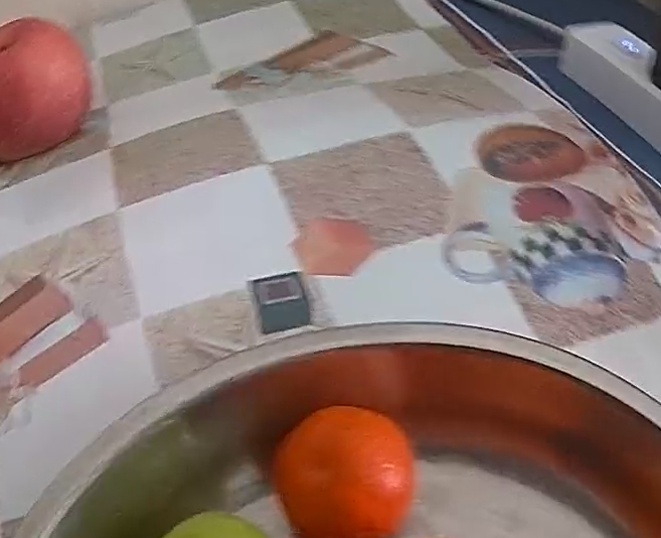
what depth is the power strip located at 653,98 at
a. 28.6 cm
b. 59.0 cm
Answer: a
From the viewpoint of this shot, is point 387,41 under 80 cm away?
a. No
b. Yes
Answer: b
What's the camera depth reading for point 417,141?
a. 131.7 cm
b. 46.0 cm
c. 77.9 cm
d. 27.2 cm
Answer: d
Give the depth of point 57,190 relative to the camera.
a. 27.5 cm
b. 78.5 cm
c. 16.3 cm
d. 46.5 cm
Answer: a
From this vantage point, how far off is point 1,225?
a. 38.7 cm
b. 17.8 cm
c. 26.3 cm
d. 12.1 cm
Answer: c
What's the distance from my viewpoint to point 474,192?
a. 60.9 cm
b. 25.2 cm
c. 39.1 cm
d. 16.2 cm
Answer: b
